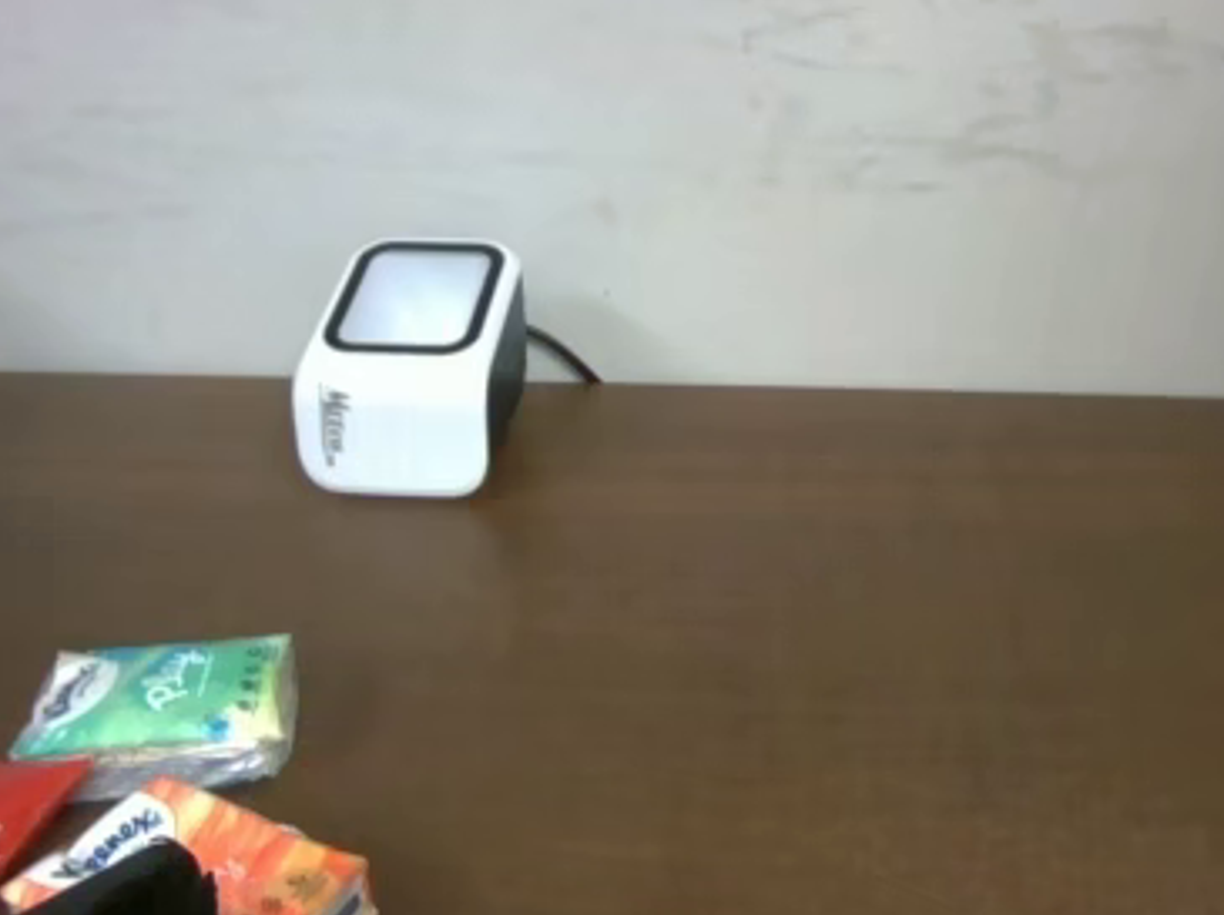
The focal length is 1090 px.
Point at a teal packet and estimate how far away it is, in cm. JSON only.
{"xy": [182, 708], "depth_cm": 33.3}
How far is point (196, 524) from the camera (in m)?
0.485
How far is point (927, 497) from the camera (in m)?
0.514
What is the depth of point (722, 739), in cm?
36.3
